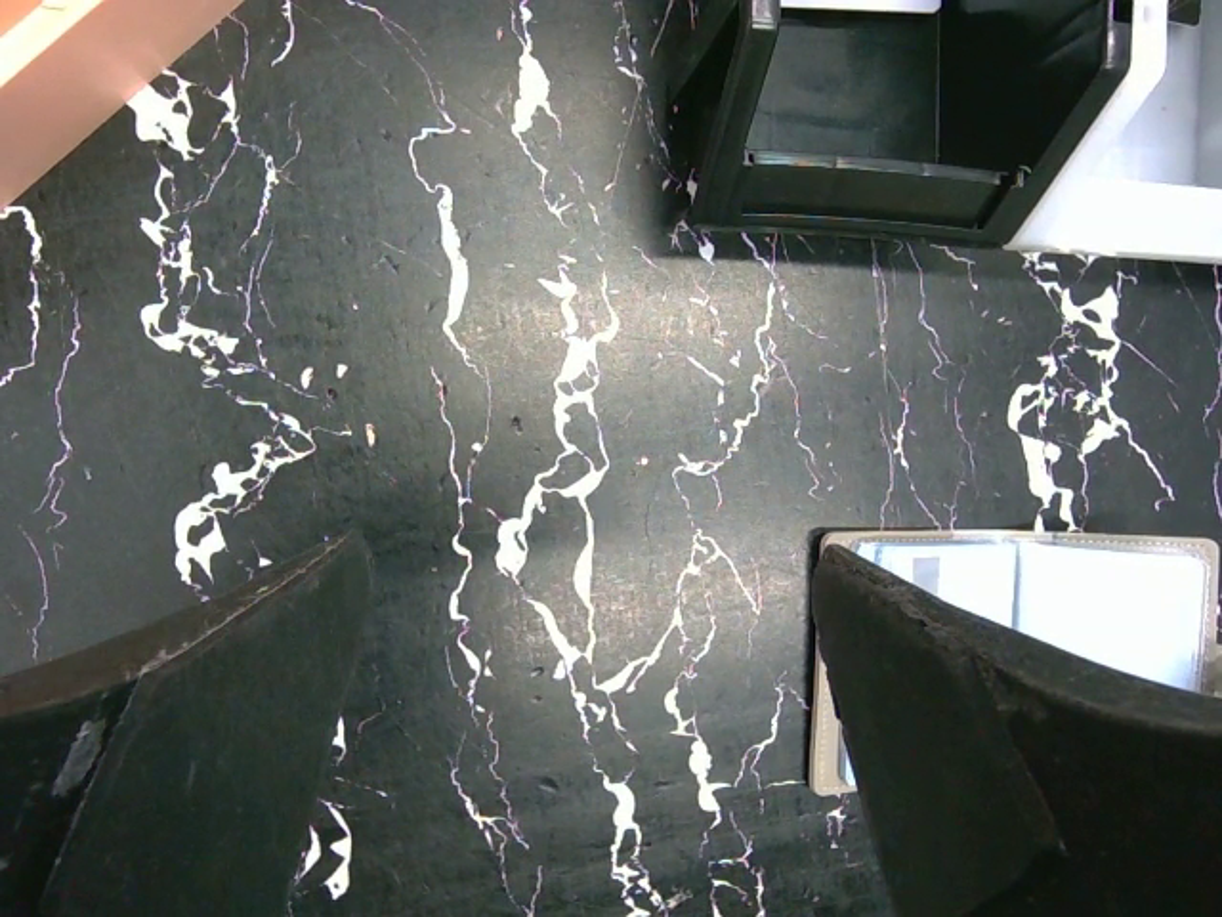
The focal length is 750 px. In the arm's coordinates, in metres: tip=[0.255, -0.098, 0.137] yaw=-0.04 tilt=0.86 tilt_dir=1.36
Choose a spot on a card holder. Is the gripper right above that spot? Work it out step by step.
Card holder: at (1070, 583)
Spot straight below the gripper: (526, 507)
Error right in the image: about 0.212 m
Error up in the image: about -0.031 m
Image right, in the arm's axes = (cos(yaw), sin(yaw)) = (cos(-0.04), sin(-0.04)) = (0.999, -0.040)
Image up, in the arm's axes = (-sin(yaw), cos(yaw)) = (0.040, 0.999)
Move = error right * image right + error up * image up = 0.212 * (0.999, -0.040) + (-0.031) * (0.040, 0.999) = (0.211, -0.039) m
New position = tip + move = (0.255, -0.098) + (0.211, -0.039) = (0.466, -0.137) m
Distance to move = sqrt(0.211^2 + (-0.039)^2) = 0.215 m
Lined up (within 0.02 m)? 0.215 >= 0.02, so no
